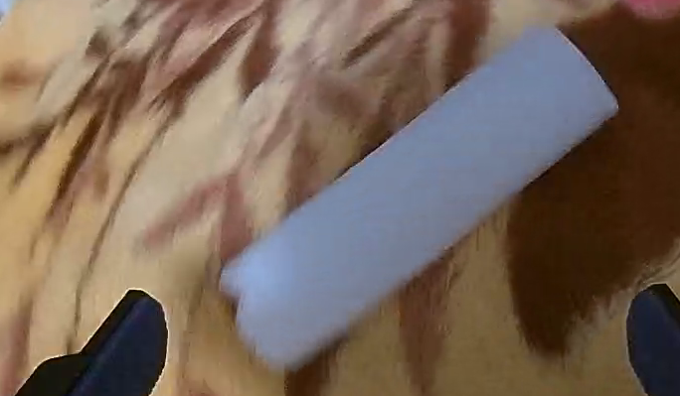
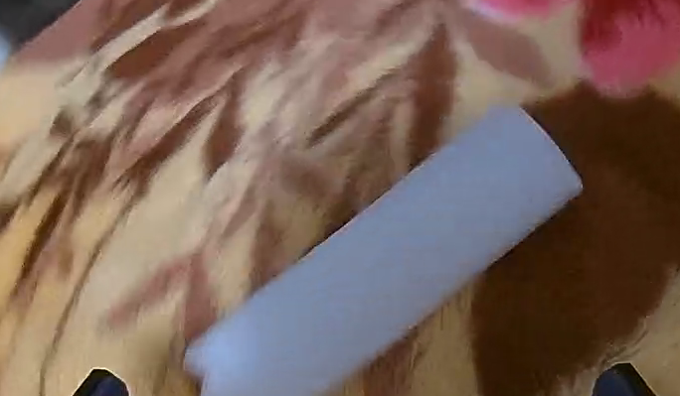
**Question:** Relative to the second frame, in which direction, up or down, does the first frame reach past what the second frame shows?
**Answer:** down

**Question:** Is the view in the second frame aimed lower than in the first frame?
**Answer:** no

